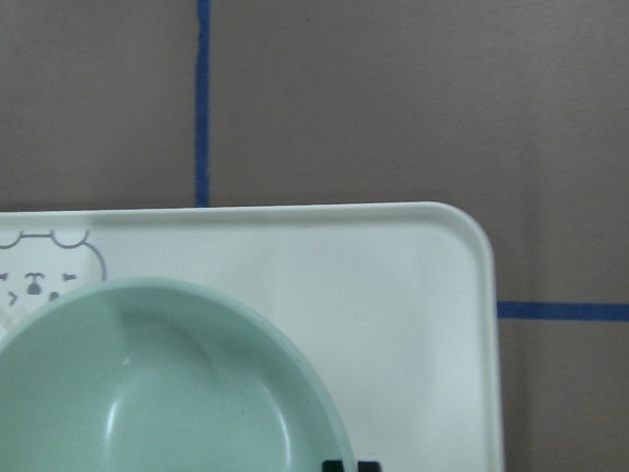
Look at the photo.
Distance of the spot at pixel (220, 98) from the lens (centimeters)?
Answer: The depth is 32.3 cm.
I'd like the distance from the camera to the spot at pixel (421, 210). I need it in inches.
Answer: Around 11.3 in.
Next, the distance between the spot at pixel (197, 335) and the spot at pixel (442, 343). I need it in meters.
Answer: The distance is about 0.139 m.
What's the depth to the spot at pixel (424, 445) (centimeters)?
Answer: Looks like 27.7 cm.
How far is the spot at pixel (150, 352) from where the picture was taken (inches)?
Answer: Depth: 8.7 in.
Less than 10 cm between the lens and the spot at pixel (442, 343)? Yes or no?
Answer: no
